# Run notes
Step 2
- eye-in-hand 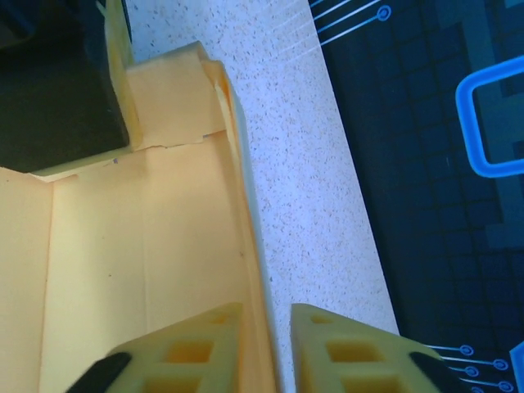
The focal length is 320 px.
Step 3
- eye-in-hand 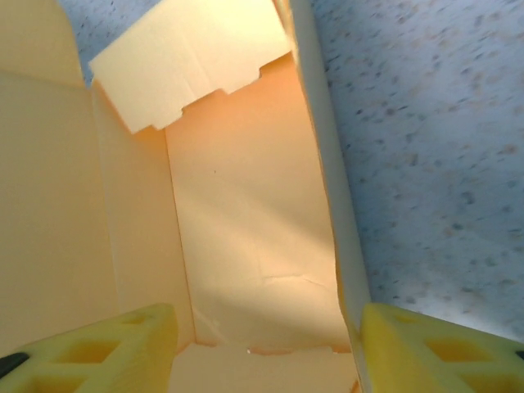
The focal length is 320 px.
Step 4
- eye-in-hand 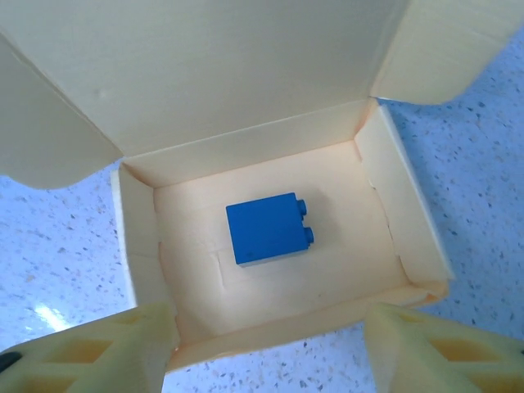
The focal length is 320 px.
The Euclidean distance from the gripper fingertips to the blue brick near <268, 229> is 8 cm.
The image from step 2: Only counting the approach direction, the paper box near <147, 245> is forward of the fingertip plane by 4 cm.
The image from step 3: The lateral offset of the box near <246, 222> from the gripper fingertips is 1 cm left.
